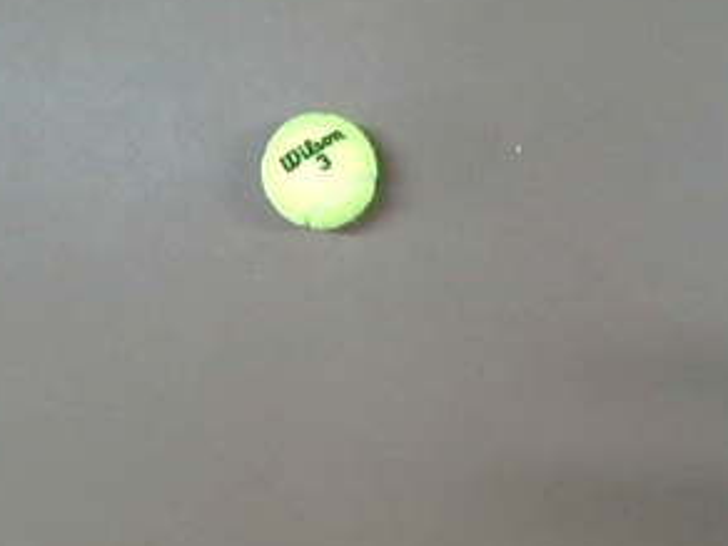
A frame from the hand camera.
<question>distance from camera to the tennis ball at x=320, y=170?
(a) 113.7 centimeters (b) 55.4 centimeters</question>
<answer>(b)</answer>
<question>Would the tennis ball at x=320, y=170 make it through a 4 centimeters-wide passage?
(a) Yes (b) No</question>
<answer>(b)</answer>
